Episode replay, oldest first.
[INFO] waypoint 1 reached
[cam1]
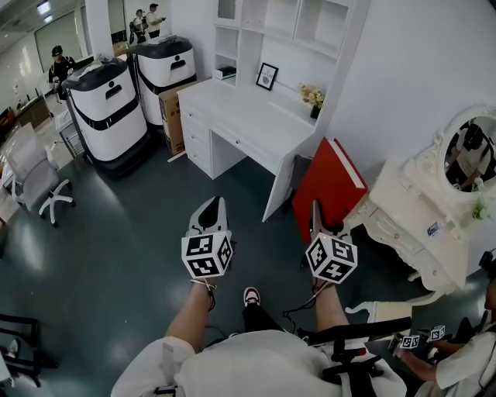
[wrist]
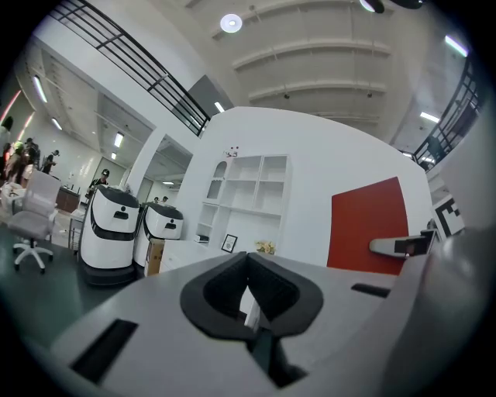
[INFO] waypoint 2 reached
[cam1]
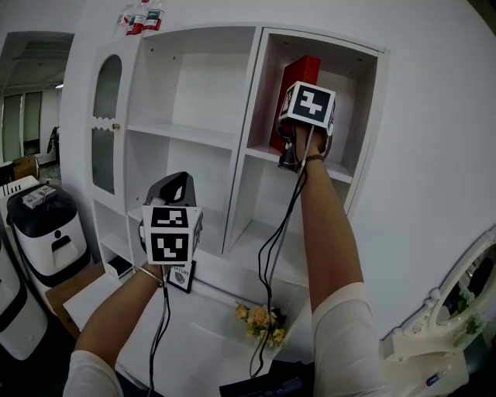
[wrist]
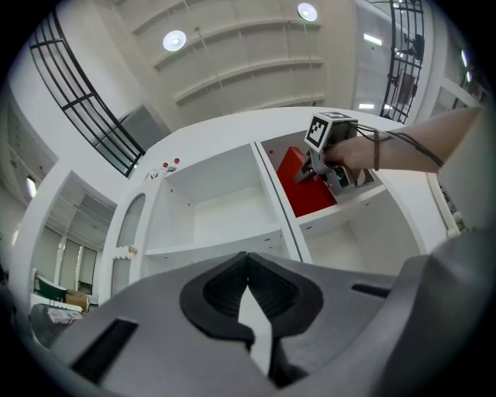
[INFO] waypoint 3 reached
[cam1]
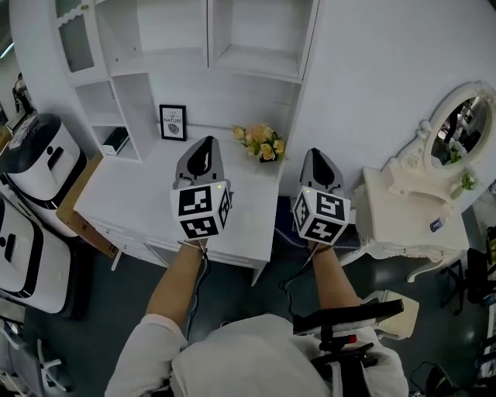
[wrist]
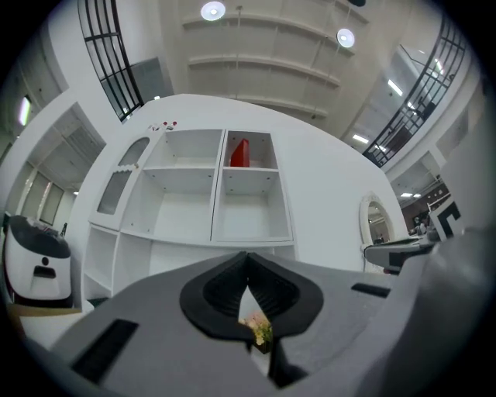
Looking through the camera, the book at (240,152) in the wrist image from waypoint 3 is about 0.65 m away.
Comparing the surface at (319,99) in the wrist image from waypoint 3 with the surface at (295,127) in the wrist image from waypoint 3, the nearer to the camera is the surface at (295,127) in the wrist image from waypoint 3.
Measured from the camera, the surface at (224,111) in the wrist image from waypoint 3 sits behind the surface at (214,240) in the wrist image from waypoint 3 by 0.89 m.
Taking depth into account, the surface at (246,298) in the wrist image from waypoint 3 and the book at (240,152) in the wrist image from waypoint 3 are 0.77 m apart.
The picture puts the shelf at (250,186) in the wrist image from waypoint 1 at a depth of 1.45 m.
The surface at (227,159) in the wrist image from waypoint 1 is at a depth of 1.50 m.
